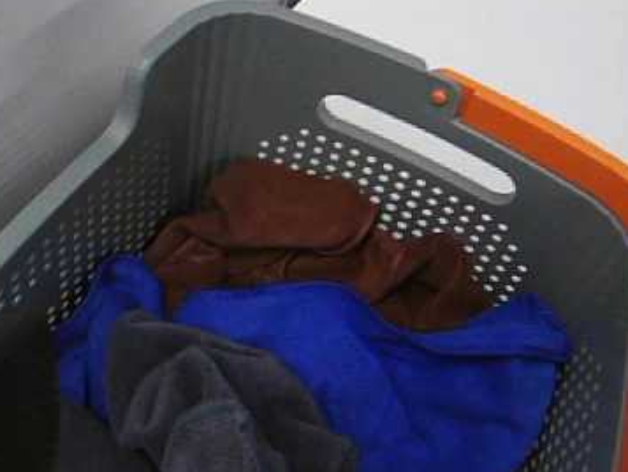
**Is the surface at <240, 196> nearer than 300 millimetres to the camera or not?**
no

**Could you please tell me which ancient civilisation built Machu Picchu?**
The Inca

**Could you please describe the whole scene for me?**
A grey plastic basket with perforated sides and an orange handle holds several crumpled pieces of fabric. The fabrics are brown, bright blue and dark grey. The area behind the basket is pale and plain.

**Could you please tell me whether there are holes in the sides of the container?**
Yes, its sides are covered in small holes.

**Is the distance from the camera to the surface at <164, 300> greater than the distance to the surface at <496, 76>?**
no

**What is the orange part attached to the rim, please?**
It appears to be the basket's handle.

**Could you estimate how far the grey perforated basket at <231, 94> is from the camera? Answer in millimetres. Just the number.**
476

